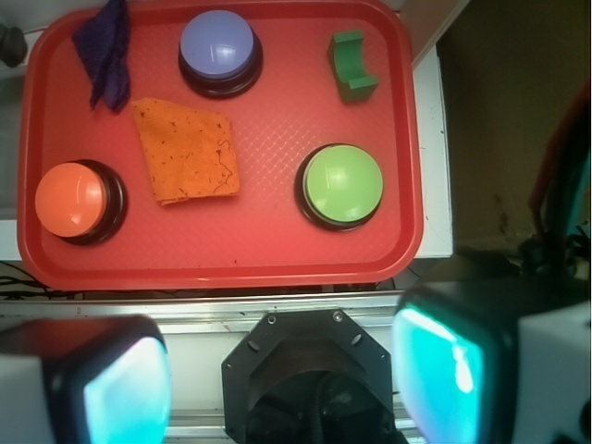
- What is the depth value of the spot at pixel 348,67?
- Depth: 294 mm.
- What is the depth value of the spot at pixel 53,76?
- Depth: 297 mm.
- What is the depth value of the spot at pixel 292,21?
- Depth: 309 mm.
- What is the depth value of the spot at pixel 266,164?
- Depth: 299 mm.
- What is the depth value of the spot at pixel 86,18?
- Depth: 290 mm.
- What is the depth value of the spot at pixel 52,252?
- Depth: 288 mm.
